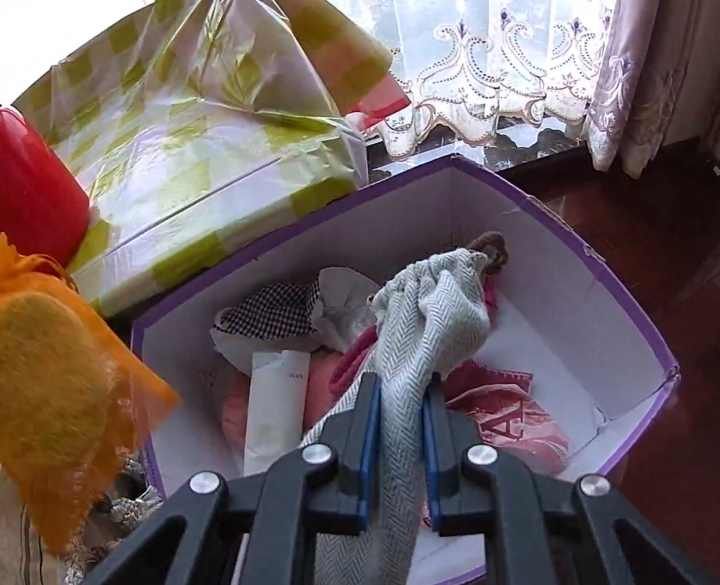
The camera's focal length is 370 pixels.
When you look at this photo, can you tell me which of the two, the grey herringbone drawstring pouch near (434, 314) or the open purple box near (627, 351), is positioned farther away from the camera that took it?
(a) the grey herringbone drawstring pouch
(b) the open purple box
(b)
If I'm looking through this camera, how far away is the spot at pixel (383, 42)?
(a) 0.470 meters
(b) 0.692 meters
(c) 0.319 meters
(b)
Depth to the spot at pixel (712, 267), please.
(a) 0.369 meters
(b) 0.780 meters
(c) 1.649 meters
(b)
